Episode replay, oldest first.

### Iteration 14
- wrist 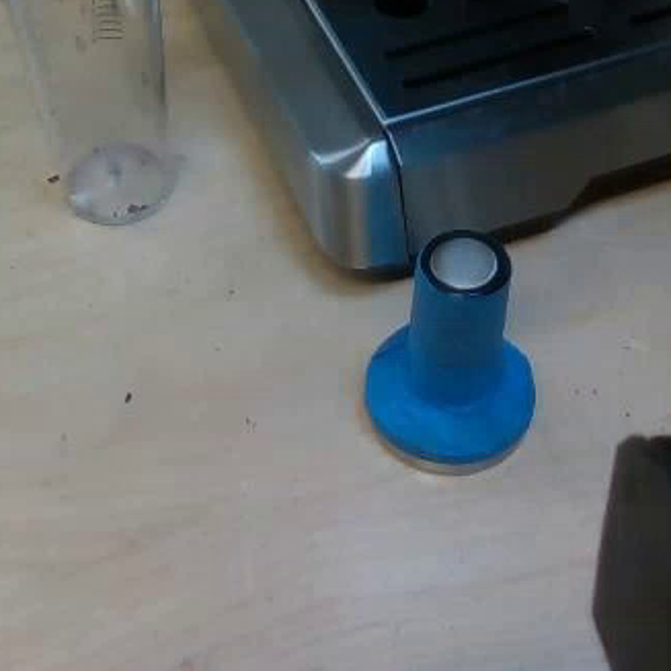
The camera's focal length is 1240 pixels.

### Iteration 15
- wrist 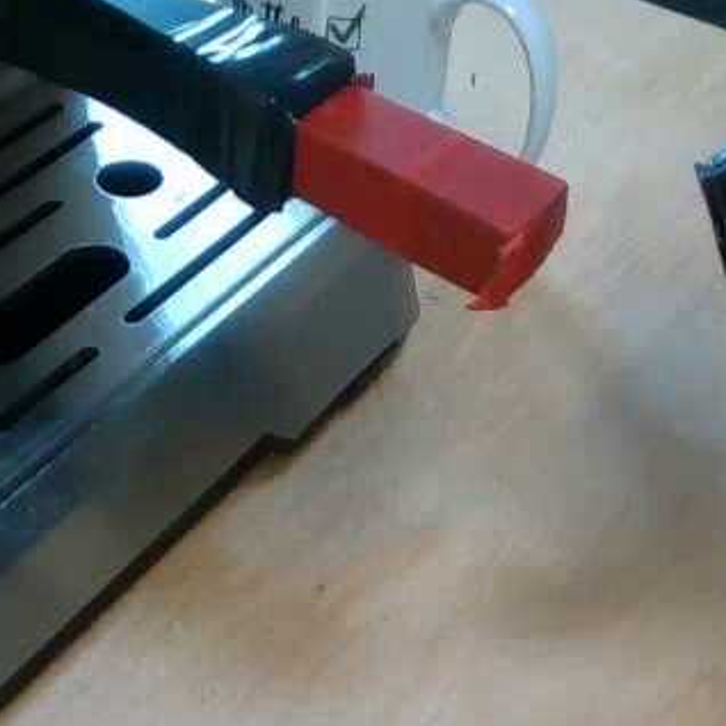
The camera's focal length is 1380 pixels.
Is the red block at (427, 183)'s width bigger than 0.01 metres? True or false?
True
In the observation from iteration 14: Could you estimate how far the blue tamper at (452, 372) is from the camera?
The range from the camera to the blue tamper at (452, 372) is 0.350 metres.

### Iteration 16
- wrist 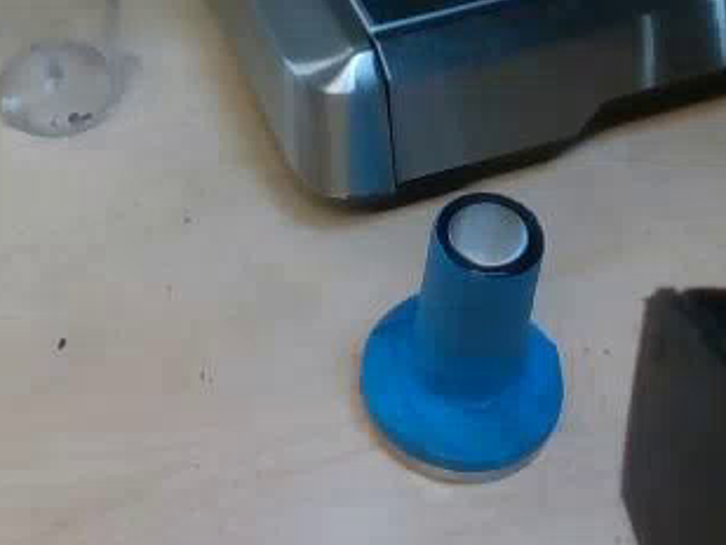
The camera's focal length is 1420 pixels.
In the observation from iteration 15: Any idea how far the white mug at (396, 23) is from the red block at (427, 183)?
The 3D distance between the white mug at (396, 23) and the red block at (427, 183) comes to 0.231 metres.
